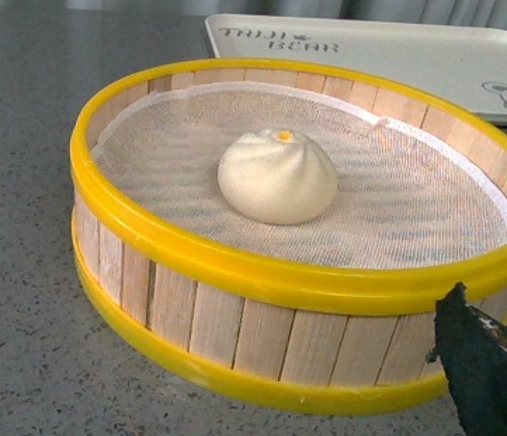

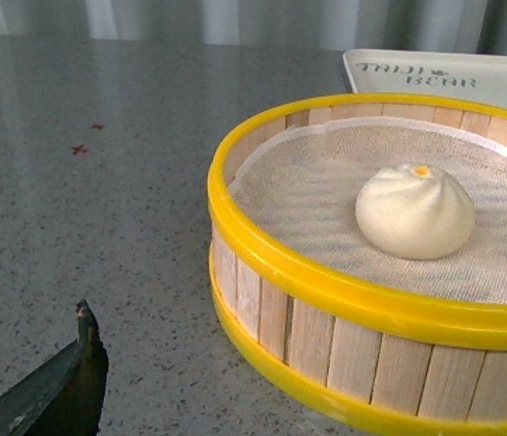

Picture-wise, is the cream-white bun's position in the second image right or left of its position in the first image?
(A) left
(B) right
B
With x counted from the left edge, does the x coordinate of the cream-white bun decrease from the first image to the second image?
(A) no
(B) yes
A
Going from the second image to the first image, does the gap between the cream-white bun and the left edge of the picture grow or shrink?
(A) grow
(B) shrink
B
